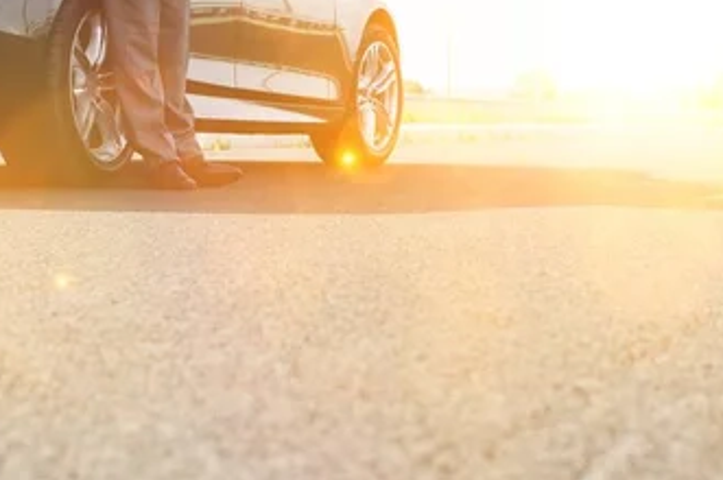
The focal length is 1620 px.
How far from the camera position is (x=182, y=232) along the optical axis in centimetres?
555

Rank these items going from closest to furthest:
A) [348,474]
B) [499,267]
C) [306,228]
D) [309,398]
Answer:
[348,474], [309,398], [499,267], [306,228]

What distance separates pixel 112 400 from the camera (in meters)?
2.80

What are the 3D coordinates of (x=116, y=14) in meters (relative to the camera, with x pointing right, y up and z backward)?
(-1.03, 0.96, -6.88)

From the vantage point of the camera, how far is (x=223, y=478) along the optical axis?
7.51ft

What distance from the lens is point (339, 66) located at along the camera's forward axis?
9100 mm

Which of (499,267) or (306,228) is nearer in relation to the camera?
(499,267)

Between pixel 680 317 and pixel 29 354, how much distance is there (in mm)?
1478

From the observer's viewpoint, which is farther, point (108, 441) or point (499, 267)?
point (499, 267)

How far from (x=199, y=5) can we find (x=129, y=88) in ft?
2.65

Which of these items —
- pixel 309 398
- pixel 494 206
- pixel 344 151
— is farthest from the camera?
pixel 344 151

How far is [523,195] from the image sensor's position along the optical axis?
7838mm

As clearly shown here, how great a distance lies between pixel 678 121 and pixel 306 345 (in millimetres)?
59997

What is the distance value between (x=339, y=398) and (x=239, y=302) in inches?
46.2

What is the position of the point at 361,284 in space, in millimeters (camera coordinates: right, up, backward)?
(0, -117, -4267)

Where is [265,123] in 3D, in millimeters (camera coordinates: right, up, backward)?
(-494, 602, -8374)

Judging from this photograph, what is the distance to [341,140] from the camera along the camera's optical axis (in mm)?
9583

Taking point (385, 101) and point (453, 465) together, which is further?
point (385, 101)

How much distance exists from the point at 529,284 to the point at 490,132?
1954cm

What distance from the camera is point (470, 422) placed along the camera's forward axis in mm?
2614

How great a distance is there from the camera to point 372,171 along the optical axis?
9.78m

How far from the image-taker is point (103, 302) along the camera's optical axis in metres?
3.93

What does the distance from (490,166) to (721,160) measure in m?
2.97
